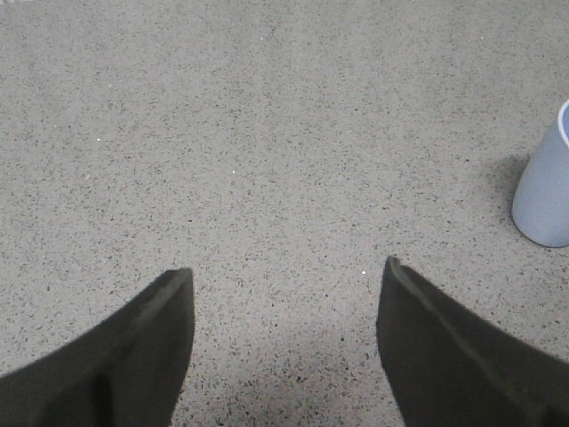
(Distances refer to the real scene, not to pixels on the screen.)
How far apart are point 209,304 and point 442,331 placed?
262 millimetres

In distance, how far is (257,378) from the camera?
0.969ft

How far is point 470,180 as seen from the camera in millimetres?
389

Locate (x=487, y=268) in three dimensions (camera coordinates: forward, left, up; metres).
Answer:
(0.340, -0.157, -0.058)

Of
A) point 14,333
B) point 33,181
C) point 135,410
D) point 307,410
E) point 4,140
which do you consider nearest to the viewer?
point 135,410

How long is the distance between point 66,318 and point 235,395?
136 mm

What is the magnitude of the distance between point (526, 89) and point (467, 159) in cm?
12.4

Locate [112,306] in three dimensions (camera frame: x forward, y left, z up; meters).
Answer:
(0.325, 0.128, -0.083)

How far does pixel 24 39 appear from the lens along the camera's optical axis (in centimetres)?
50.4

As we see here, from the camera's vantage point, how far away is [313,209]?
37.2cm

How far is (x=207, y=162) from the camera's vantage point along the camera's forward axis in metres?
0.401

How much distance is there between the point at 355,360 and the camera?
302 mm

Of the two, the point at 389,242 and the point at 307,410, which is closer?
the point at 307,410

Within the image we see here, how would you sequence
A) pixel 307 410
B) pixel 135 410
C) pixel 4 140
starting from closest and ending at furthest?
pixel 135 410 < pixel 307 410 < pixel 4 140

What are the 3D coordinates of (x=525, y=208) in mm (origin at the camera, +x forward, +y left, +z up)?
(338, -185, -11)

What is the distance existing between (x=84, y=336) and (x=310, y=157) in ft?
1.097

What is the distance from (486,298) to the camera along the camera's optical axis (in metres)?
0.327

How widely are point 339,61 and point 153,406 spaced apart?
1.454 feet

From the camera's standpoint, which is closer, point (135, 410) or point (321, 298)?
point (135, 410)

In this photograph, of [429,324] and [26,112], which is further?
[26,112]

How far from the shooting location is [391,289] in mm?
109

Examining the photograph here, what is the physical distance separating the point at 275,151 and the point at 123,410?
0.341 meters

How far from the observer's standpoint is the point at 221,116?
1.425 feet
